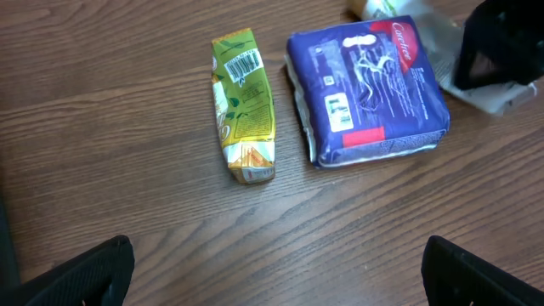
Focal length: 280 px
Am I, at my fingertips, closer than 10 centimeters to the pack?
No.
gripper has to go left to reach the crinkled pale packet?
No.
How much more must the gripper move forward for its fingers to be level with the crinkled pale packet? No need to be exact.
20 centimeters.
